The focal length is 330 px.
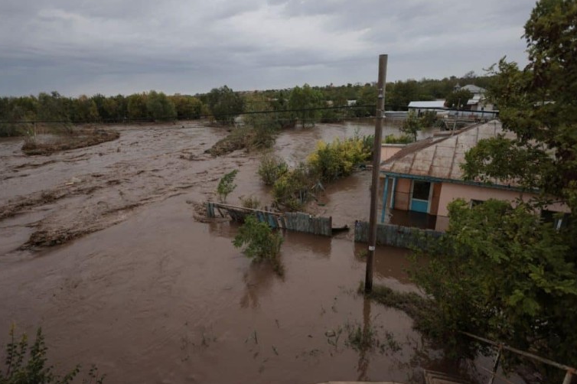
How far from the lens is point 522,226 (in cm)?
382

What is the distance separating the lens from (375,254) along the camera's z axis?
11167 millimetres

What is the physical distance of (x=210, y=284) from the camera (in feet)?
33.0

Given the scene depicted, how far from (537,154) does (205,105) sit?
68.4m

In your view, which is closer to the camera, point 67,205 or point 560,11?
point 560,11

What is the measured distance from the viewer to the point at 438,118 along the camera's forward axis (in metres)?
48.6

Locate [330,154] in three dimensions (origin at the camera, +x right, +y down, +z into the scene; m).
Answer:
(2.56, -2.28, 20.17)

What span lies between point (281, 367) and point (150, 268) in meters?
6.44

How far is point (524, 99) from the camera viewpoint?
4.21 metres

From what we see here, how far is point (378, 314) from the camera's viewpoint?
328 inches

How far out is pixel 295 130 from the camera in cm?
4843

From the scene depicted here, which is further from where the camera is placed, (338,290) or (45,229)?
(45,229)

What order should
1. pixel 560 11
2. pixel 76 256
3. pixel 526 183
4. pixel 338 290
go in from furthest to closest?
1. pixel 76 256
2. pixel 338 290
3. pixel 526 183
4. pixel 560 11

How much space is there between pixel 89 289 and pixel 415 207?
12.4 metres

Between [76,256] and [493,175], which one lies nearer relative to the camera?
[493,175]

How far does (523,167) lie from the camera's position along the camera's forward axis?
4431 mm

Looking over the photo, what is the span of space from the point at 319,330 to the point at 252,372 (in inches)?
74.5

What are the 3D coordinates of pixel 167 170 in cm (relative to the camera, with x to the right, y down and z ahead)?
(-926, -162, 2535)

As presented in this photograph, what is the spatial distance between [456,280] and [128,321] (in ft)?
25.6

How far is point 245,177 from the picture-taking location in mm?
22877

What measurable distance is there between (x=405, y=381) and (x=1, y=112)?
58141 millimetres

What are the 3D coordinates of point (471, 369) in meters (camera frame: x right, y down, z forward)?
(3.65, 3.52, 6.51)

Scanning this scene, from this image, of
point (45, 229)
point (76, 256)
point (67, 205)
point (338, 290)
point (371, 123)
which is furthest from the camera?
point (371, 123)
